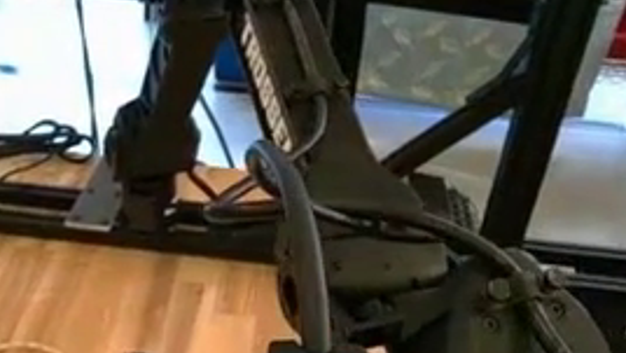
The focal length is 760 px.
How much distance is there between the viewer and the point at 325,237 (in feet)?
1.187

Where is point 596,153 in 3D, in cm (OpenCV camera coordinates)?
(110.4, -8.3, 310.3)

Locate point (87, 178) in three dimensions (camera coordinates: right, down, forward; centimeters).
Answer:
(-28.2, 0.3, 92.6)

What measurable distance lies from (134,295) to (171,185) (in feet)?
0.428

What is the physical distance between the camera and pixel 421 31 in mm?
2538

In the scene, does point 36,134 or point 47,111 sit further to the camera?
point 47,111

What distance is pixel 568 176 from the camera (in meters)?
2.924

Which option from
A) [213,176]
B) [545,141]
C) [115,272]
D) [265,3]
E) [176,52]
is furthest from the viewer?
[213,176]

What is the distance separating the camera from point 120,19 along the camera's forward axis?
134.60 inches

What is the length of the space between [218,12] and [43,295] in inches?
16.59

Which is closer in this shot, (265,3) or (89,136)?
(265,3)

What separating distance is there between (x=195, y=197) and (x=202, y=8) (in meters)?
0.462

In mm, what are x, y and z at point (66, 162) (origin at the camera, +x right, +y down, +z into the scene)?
(-319, -18, 959)

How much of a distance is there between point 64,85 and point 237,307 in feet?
7.854

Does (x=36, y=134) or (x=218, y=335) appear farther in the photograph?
(x=36, y=134)

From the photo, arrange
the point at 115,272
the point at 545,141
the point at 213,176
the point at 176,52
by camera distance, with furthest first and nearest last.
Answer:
the point at 213,176
the point at 115,272
the point at 545,141
the point at 176,52

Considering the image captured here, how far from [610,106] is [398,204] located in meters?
3.396

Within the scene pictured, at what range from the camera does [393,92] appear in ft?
8.767

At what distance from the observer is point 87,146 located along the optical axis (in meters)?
0.999

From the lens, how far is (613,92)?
3.652 m

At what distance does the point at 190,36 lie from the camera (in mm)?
505

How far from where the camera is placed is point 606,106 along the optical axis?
351.6 centimetres

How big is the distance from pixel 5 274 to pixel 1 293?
0.029 m
